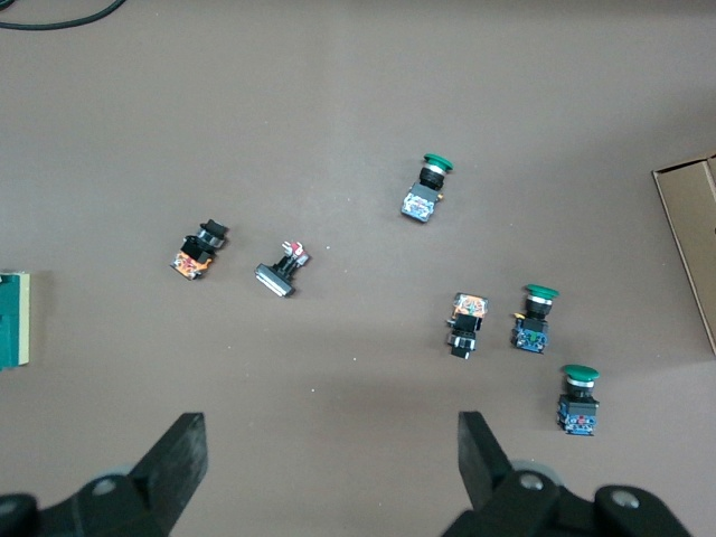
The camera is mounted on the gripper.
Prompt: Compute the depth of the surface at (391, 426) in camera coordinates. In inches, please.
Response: 21.7

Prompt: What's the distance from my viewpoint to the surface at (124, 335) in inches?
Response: 22.3

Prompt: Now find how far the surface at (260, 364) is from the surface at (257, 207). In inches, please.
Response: 7.9

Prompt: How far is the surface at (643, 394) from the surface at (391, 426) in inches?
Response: 12.5

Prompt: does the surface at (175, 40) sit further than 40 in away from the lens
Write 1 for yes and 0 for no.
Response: 0

